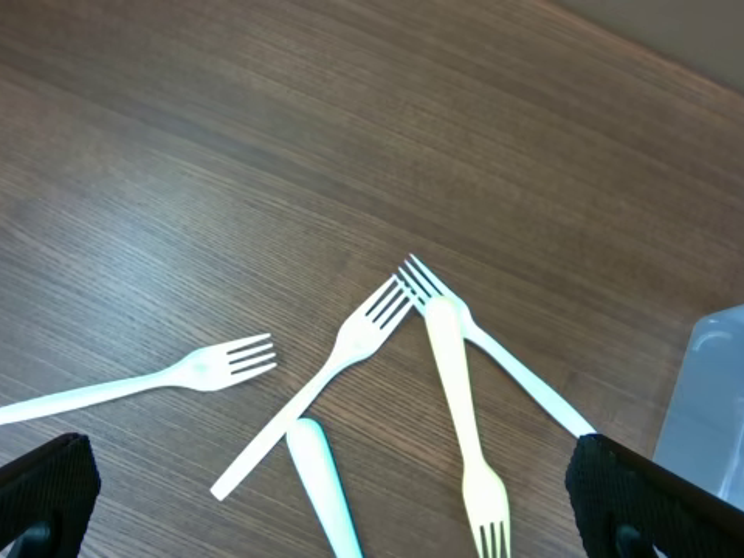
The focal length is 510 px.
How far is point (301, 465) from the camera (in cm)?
29.6
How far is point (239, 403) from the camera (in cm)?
30.8
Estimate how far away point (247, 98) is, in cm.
36.9
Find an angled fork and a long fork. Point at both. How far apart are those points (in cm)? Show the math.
Angled fork: pixel (214, 369), depth ≈ 30.8 cm
Long fork: pixel (372, 323), depth ≈ 32.7 cm
Offset in the image plane ≈ 10.2 cm
Depth offset = 32.7 - 30.8 = 1.9 cm
Total distance = √(offset in the image plane² + depth offset²) = √(10.2² + 1.9²) = 10.4 cm
